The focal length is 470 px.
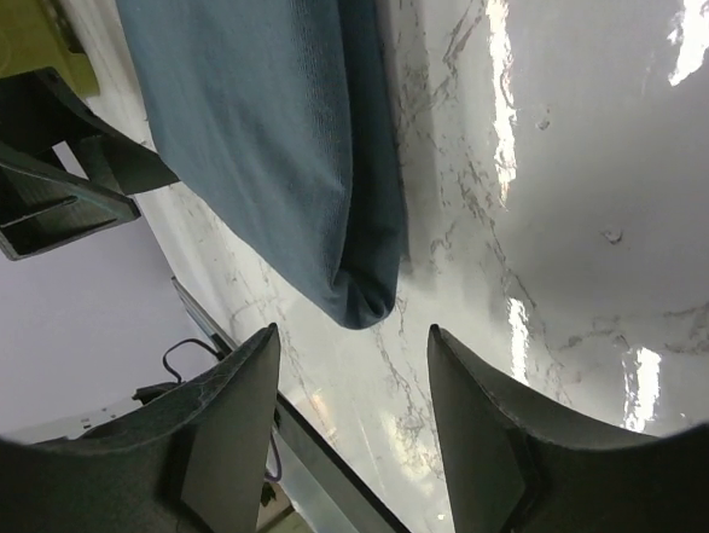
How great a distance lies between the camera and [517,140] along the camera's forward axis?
0.112 metres

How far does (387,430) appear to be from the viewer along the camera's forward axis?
0.292 m

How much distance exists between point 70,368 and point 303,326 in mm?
705

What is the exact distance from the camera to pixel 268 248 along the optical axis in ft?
0.614

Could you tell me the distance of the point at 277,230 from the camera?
0.564 feet

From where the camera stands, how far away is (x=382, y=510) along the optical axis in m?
0.412

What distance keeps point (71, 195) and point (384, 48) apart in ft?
0.794

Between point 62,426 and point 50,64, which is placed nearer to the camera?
point 50,64

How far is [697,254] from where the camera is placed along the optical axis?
0.090 m

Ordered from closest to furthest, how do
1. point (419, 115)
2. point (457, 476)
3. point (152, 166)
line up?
1. point (457, 476)
2. point (419, 115)
3. point (152, 166)

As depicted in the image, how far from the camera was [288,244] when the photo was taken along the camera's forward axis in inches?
6.60

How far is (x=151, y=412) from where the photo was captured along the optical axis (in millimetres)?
83

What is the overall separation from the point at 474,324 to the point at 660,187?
0.082 metres

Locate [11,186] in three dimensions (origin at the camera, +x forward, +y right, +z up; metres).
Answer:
(0.289, -0.210, 0.049)

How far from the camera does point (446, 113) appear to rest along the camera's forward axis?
0.126 meters

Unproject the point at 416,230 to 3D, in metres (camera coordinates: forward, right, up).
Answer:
(0.164, 0.021, 0.013)

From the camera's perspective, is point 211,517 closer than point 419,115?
Yes

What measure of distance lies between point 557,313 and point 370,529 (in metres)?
0.427

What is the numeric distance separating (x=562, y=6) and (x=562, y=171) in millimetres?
33

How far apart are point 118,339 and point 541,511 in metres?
0.944

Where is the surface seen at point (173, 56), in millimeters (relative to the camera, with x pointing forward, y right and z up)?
(210, -81, 93)

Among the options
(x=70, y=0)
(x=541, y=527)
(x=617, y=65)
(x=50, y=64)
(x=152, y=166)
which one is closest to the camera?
(x=541, y=527)

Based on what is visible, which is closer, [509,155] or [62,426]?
[509,155]
